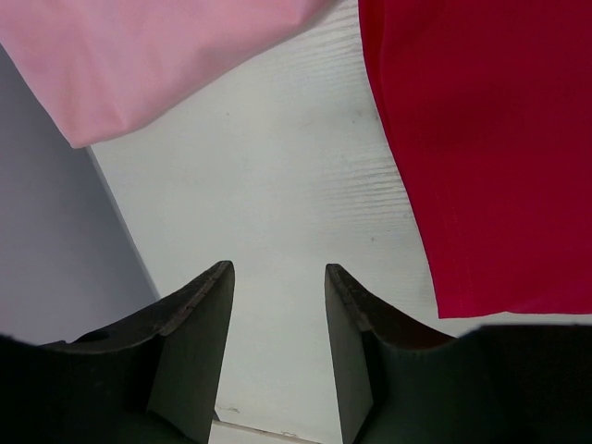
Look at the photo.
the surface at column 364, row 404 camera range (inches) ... 2.9
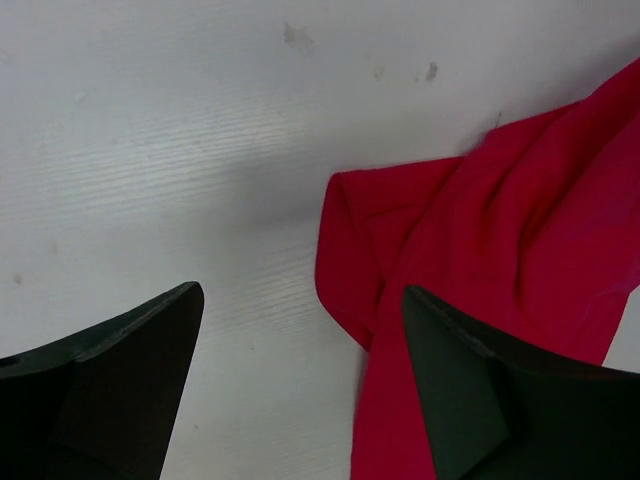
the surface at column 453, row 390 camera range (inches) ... 3.8
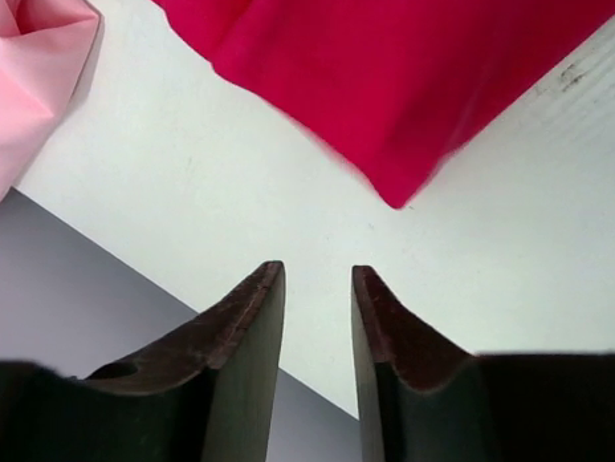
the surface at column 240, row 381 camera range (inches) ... 4.1
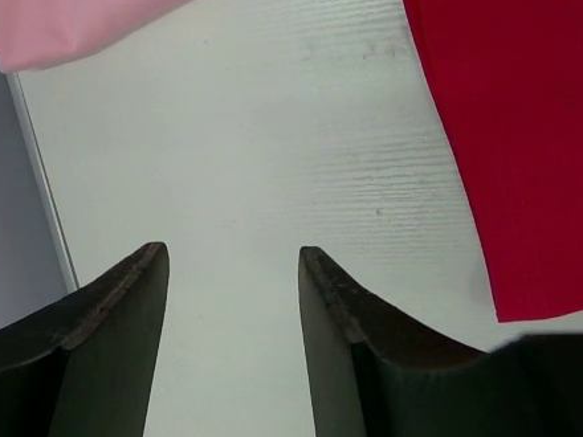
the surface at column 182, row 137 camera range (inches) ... 11.9
